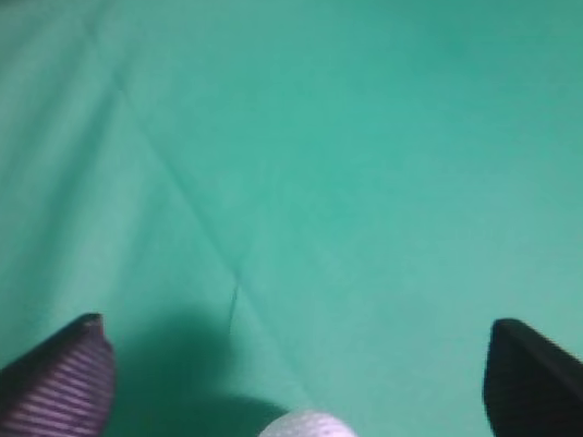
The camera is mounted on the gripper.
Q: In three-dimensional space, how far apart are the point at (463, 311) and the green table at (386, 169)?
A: 79 mm
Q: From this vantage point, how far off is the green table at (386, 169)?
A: 268 mm
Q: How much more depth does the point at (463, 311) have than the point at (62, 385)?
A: 142 mm
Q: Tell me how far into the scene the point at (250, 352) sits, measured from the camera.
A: 224 mm
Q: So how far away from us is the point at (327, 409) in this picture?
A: 213 mm
